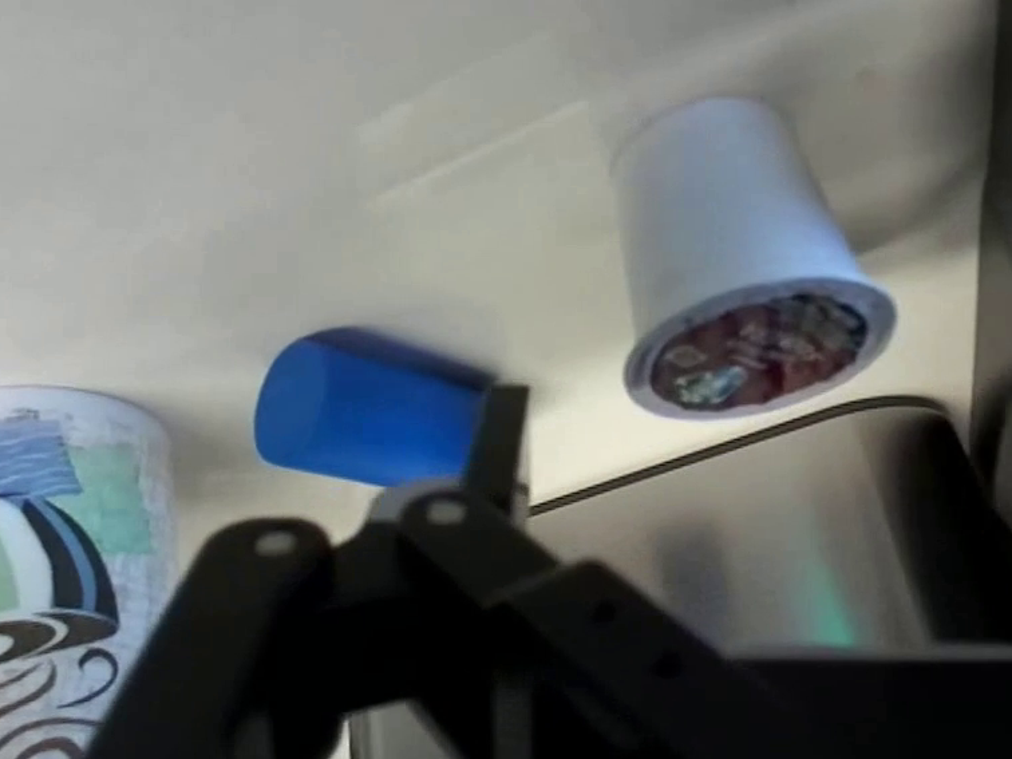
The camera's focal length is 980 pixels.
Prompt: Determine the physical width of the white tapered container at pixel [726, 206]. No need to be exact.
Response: 38 millimeters

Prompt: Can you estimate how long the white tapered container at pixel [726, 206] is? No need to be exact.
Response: 60 millimeters

